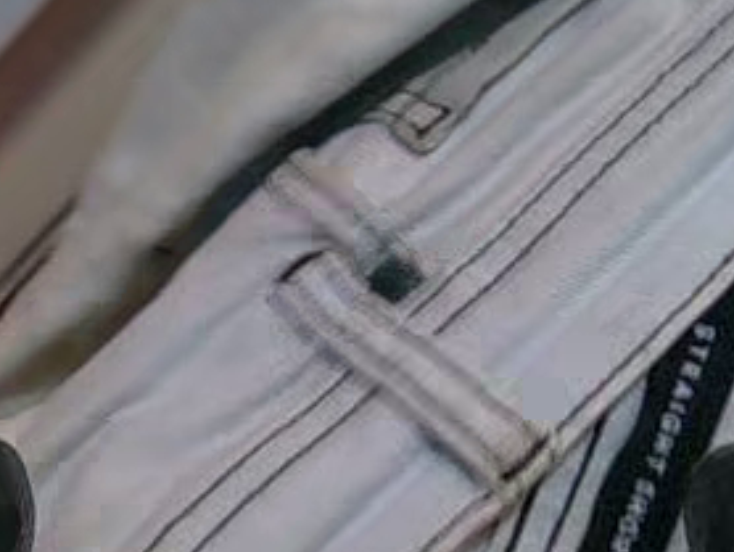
* **front-most of point <400, 93>, point <143, 114>:** point <400, 93>
* **range point <674, 482> to point <143, 114>:** 6 inches
* **point <566, 72> observed depth:** 8 inches
* **camera-to-point <431, 244> distance:** 7 inches
* **estimated 3D distance, point <547, 471> to point <566, 72>:** 3 inches
